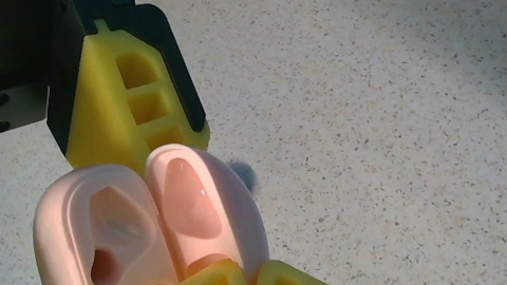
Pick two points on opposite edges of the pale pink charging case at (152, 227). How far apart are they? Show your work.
Actual size ≈ 4.7 cm
Opposite edges: (39, 272), (247, 190)
Size in the image = √((247 − 39)² + (272 − 190)²) = 224 px
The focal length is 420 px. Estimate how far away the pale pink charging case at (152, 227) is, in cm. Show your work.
Depth = focal length × actual size ÷ size in the image = 420 × 4.7 ÷ 224 = 8.8 cm
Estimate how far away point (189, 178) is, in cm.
9.0
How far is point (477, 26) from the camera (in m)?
0.397
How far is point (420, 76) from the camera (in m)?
0.394
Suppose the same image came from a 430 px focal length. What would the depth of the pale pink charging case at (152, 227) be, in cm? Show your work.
Depth = focal length × actual size ÷ size in the image = 430 × 4.7 ÷ 224 = 9.0 cm
